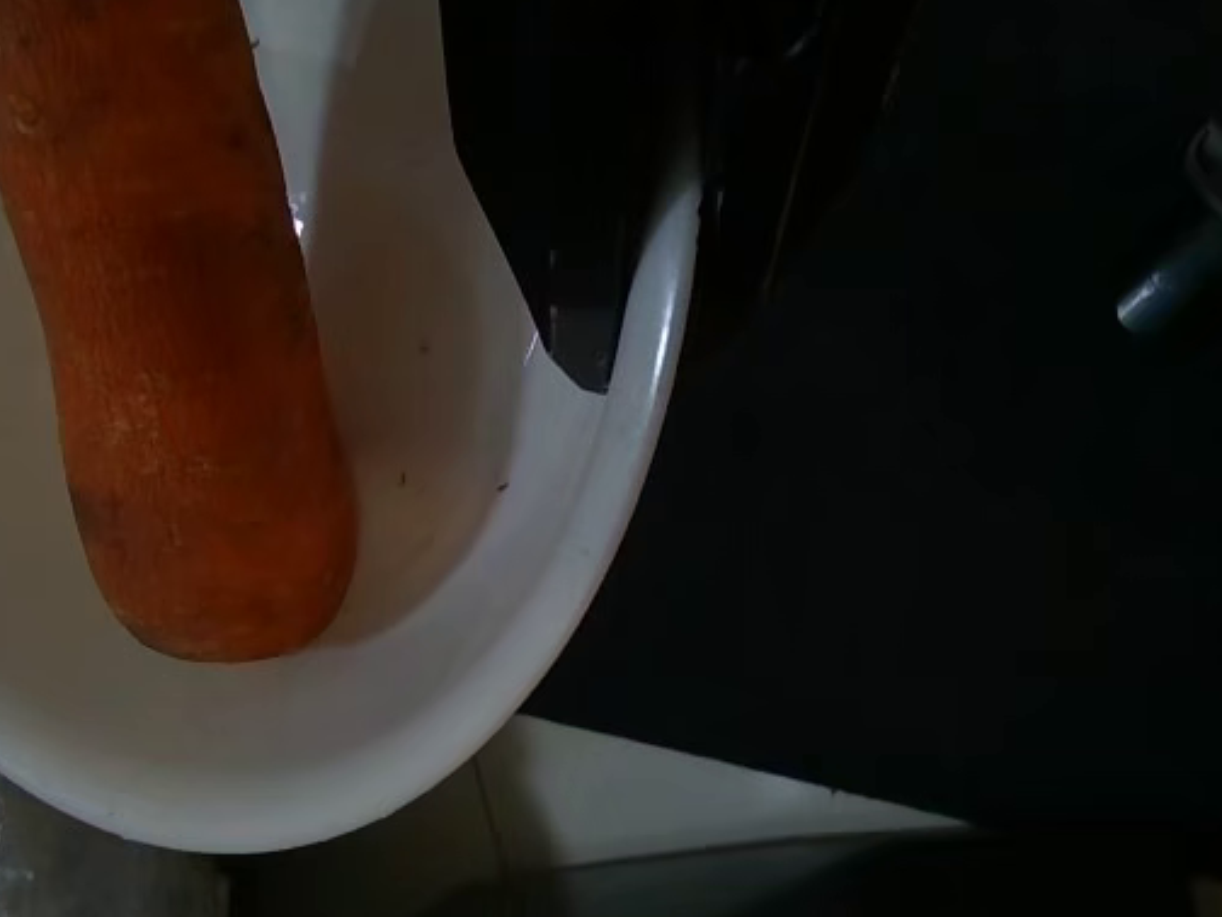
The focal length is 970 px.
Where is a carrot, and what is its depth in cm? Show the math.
Position in the image: (161, 263)
Edge pixels: (35, 296), (293, 229)
Size in pixels = √((293 - 35)² + (296 - 229)²) = 267 px
Real size ≈ 3.0 cm
Distance from the camera = focal length · real size / size in pixels = 970 · 3.0 / 267 = 10.9 cm
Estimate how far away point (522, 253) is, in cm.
7.5
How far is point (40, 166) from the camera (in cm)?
10.2
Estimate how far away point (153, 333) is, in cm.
10.6
